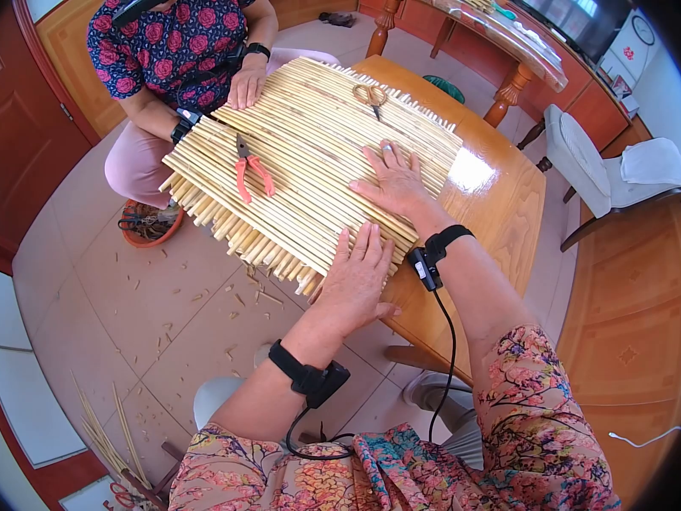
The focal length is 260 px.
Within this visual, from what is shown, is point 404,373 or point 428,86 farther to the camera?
point 404,373

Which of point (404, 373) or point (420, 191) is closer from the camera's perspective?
point (420, 191)

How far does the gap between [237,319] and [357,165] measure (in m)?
0.60

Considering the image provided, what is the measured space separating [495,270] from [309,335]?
0.755ft

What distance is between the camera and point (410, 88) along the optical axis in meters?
0.57

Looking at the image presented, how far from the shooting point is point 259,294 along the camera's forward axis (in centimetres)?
79.3

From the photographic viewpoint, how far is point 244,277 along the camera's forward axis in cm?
80.4

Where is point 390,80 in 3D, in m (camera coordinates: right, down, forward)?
(0.141, -0.457, 0.566)

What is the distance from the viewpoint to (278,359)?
0.29m

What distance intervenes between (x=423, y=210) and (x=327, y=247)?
149 millimetres

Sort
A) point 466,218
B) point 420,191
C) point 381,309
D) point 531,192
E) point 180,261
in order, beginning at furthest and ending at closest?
point 180,261
point 531,192
point 466,218
point 420,191
point 381,309

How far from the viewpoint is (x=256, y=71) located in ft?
1.45

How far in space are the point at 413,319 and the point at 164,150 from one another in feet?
2.13

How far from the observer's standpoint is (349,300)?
1.018 feet

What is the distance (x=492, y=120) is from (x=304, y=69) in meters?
0.73

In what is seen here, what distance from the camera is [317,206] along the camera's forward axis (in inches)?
15.70

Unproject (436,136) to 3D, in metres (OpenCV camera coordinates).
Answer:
(0.210, -0.251, 0.490)

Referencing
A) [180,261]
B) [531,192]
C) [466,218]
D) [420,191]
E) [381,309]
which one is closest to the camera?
[381,309]

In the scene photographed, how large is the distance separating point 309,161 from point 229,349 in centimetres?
61.5

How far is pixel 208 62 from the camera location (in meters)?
0.43

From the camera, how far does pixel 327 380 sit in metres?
0.31

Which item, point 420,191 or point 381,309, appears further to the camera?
point 420,191

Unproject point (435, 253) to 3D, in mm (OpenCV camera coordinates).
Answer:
(126, -2, 334)
